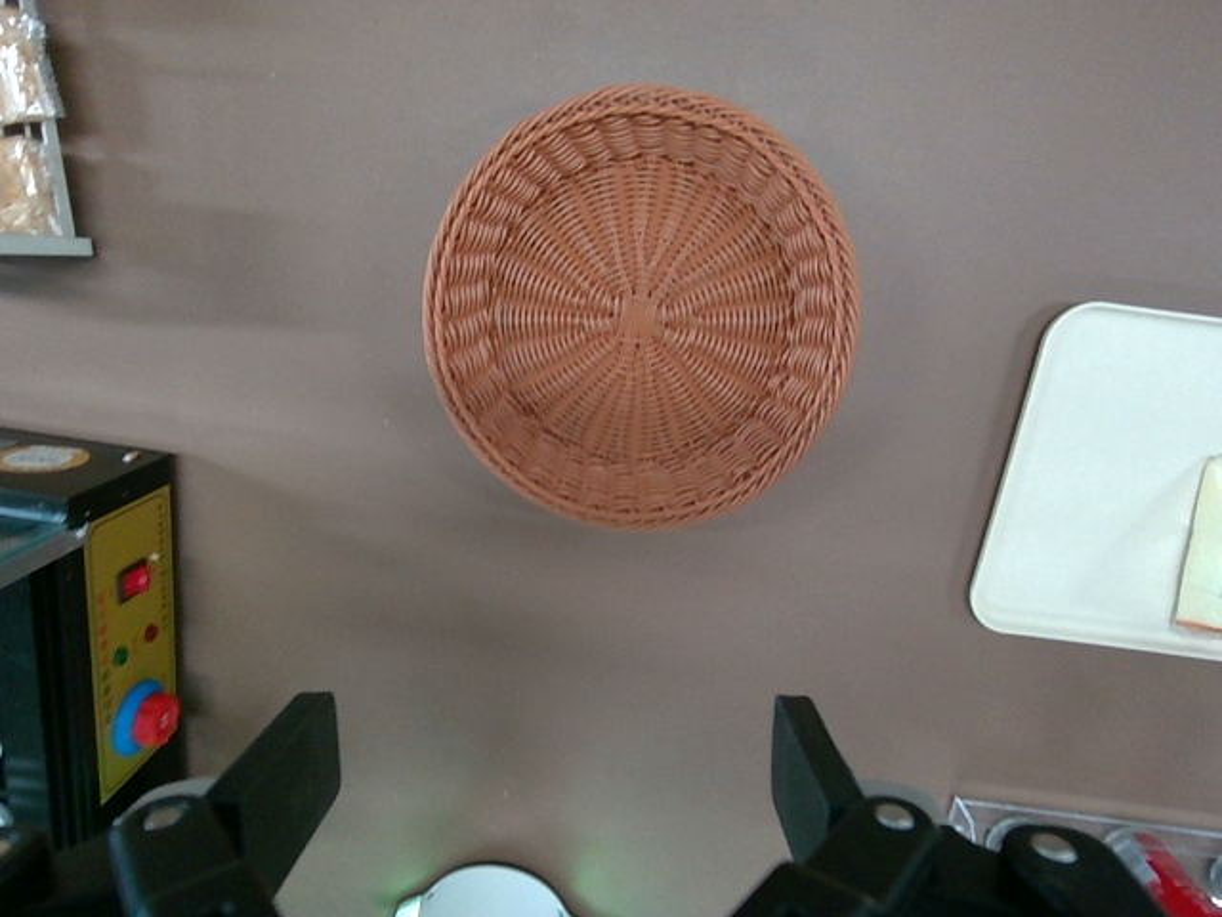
would the basket be more than 50 cm across
(A) No (B) Yes

(A)

Looking at this photo, what's the depth of the basket?
(A) 53 cm (B) 229 cm (C) 475 cm (D) 110 cm

(A)

